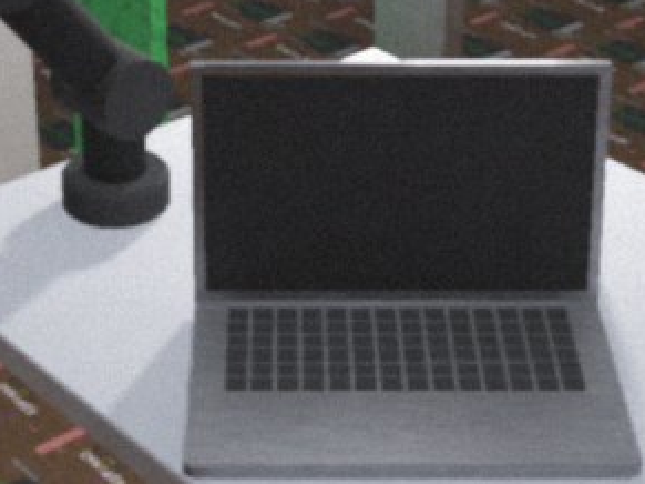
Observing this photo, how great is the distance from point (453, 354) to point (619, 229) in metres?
0.259

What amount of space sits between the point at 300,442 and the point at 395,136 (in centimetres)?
25.5

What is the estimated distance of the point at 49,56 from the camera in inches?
58.14

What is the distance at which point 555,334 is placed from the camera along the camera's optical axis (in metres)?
1.420

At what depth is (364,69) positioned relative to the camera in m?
1.389

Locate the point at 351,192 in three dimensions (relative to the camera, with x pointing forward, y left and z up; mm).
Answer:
(1425, -22, 38)

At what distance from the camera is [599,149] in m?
1.417

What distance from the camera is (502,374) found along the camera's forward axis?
137.3 cm

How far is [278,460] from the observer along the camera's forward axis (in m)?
1.283

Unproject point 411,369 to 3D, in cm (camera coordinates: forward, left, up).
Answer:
(137.7, -6.5, -9.4)

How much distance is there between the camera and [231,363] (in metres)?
1.382

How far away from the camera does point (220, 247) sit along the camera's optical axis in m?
1.440

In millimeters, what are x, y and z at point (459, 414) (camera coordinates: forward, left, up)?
(1332, -98, -122)

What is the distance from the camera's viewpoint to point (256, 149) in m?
1.410
